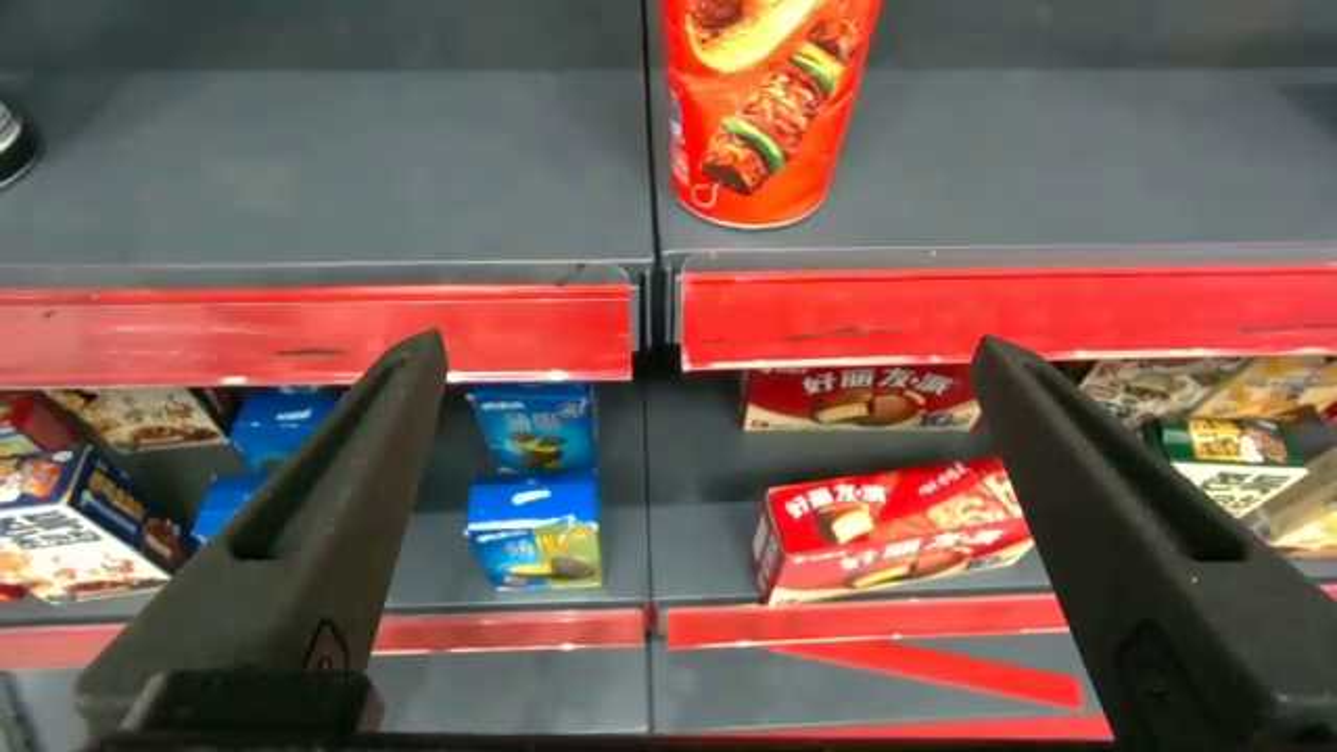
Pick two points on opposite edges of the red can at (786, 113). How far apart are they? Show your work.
Physical span ~ 6.2 cm
Opposite edges: (673, 113), (849, 113)
Apparent span = 849 - 673 = 176 px
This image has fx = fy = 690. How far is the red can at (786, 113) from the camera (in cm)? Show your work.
Depth = focal length * physical span / apparent span = 690 * 6.2 / 176 = 24.3 cm
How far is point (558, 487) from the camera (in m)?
0.495
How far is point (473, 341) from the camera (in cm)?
26.7
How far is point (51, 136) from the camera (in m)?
0.307
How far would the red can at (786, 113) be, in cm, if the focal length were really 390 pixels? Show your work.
Depth = focal length * physical span / apparent span = 390 * 6.2 / 176 = 13.7 cm
